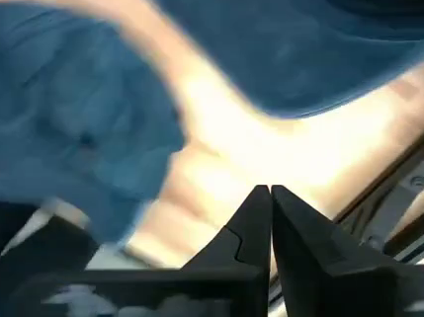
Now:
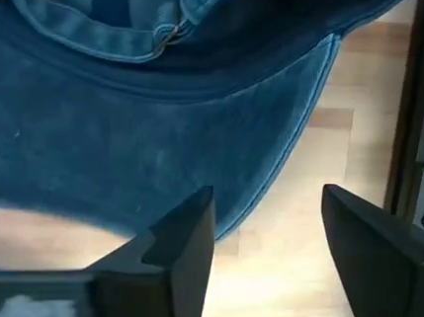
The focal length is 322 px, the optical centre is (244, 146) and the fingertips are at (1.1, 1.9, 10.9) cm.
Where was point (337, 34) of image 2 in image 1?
out of view
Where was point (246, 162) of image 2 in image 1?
[334, 84]
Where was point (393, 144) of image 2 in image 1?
out of view
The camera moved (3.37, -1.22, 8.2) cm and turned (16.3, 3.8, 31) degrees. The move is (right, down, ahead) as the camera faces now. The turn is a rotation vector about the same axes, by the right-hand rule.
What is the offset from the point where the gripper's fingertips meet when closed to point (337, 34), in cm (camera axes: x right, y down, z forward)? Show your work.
Same point in image 1: out of view, so can't triangulate
Depth ≈ 12.2 cm
Right of the camera = (x - centre x) × depth / focal length = (337 - 244) × 12.2 / 322 = 3.5 cm
Down from the camera = (y - centre y) × depth / focal length = (34 - 146) × 12.2 / 322 = -4.2 cm
Offset = (right, down, depth) - fingertips = (3.5, -4.2, 12.2) - (1.1, 1.9, 10.9) = (2.4, -6.1, 1.3) cm
Would the fingertips close on that exact spot? no
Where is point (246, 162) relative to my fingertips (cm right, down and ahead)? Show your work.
Same point in image 1: (334, 84)
Lens distortion: small
Corrected for the turn = (334, 84) rotated by (-16.3, -3.8, -31) degrees = (291, 142)
Disparity in x = 291 - 246 = 45 px
Pixels from centre = 291 - 244 = 47 px
Depth = (focal length × move right - pixels from centre × move ahead) / disparity = (322 × 3.37 - 47 × 8.2) / 45 = (1085.14 - 385.4) / 45 = 699.74 / 45 = 15.5 cm
Right of the camera = (x - centre x) × depth / focal length = (246 - 244) × 15.5 / 322 = 0.1 cm
Down from the camera = (y - centre y) × depth / focal length = (162 - 146) × 15.5 / 322 = 0.8 cm
Offset = (right, down, depth) - fingertips = (0.1, 0.8, 15.5) - (1.1, 1.9, 10.9) = (-1.0, -1.1, 4.6) cm
Would the fingertips close on that exact spot? no
